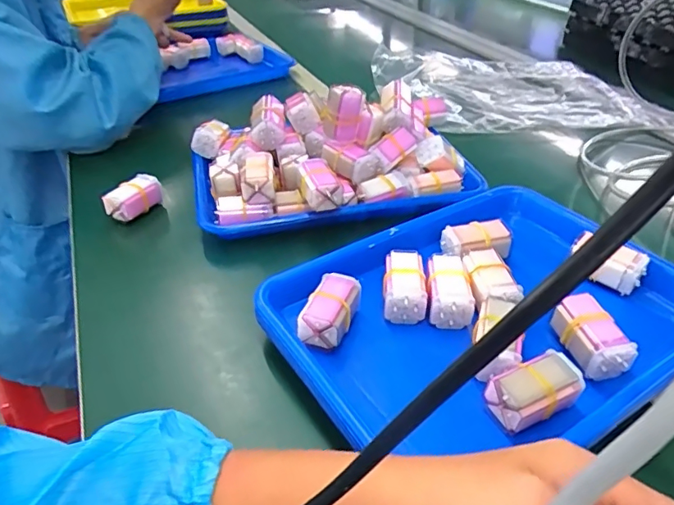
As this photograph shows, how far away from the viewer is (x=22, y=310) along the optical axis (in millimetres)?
867

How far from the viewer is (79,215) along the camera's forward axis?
2.295 ft

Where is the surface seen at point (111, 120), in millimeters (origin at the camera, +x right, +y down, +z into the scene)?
(-315, -185, 712)

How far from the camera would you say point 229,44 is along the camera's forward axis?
1.008m

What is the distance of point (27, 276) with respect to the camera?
0.836 meters

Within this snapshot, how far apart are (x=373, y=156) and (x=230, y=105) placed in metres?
0.433

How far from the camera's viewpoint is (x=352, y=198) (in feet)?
1.847

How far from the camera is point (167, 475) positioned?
0.845 feet

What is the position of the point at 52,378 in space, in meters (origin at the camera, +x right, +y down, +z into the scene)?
(-0.534, 0.236, 0.959)

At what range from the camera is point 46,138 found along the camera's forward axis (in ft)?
2.263

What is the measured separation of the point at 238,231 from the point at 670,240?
52.0 cm

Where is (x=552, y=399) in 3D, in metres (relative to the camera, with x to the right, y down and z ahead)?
(0.142, 0.097, 0.338)

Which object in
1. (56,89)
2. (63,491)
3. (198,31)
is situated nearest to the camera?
(63,491)

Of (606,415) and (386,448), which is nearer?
(386,448)

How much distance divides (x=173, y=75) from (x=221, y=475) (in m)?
0.881

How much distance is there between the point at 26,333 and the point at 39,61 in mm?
473

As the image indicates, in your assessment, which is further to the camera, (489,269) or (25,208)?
(25,208)

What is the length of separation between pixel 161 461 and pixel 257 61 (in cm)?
85.4

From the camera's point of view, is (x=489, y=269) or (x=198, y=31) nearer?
(x=489, y=269)

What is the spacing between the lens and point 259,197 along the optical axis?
535 millimetres

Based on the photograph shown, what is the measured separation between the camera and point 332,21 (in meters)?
1.679

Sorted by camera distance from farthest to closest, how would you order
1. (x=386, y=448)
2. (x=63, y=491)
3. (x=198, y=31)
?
(x=198, y=31) > (x=63, y=491) > (x=386, y=448)

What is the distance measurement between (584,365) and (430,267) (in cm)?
13.8
